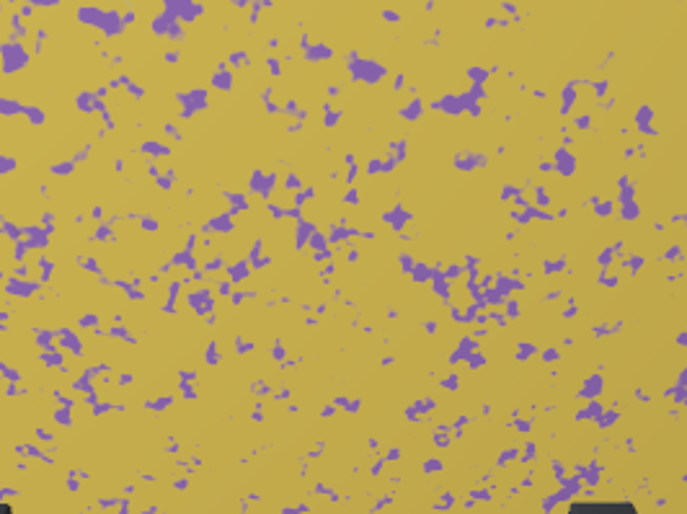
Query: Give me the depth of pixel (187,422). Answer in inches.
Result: 10.7 inches.
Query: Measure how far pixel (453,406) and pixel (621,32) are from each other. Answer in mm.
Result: 114 millimeters.
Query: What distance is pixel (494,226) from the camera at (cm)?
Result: 24.7 centimeters.
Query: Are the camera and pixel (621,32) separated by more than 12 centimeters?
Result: Yes.
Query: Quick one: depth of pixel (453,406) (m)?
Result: 0.276 meters.
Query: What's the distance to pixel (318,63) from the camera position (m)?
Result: 0.221 meters.
